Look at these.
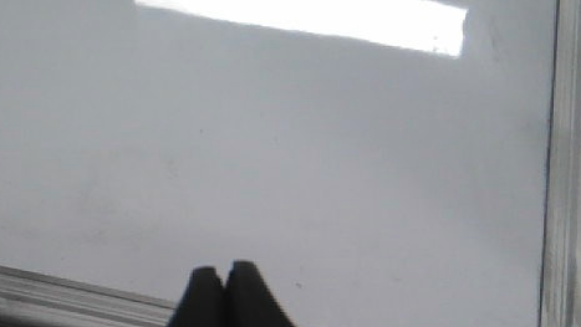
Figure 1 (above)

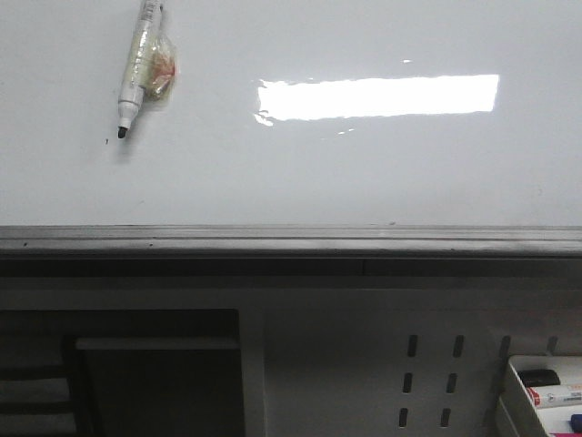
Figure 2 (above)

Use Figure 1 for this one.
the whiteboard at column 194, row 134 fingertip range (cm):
14.4
